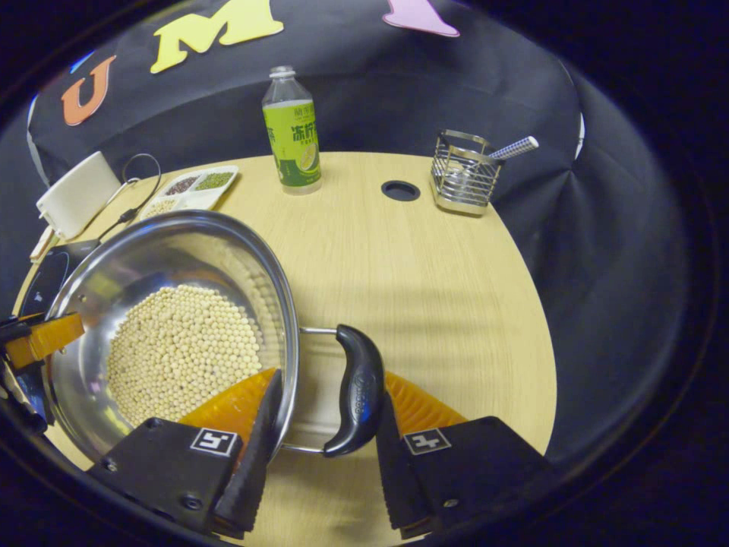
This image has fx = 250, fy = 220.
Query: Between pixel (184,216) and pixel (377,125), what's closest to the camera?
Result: pixel (184,216)
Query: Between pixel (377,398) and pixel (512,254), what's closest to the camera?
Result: pixel (377,398)
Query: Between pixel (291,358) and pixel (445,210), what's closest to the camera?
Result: pixel (291,358)
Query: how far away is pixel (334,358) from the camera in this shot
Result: 183 millimeters
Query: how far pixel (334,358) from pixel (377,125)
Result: 544 millimeters
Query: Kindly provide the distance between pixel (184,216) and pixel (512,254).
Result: 363 millimeters
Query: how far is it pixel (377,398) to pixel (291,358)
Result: 47 millimeters
